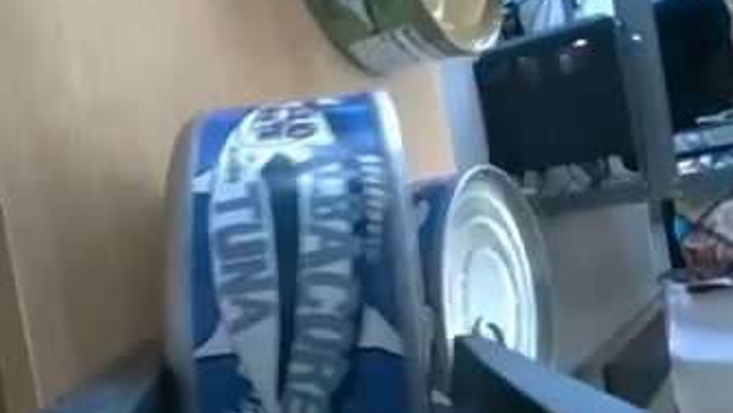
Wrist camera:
Q1. Is it the point at (325, 104) or the point at (692, 152) that's closer to the camera?
A1. Closer: the point at (325, 104)

Q2. How much extra depth does the point at (523, 16) have over the point at (328, 29) (inches)? A rough figure will do.
A2. Approximately 113 inches.

Q3. how far is it the point at (62, 132) to the point at (523, 16)
[inches] A rough figure will do.
A3. It comes to 124 inches.

Q4. What's the distance from my viewpoint to the point at (62, 132) (inches)? A rough figure will do.
A4. I'd estimate 5 inches.

Q5. Which of these is closer to the viewer: the point at (422, 130) or the point at (154, 36)?
A5. The point at (154, 36), I think.

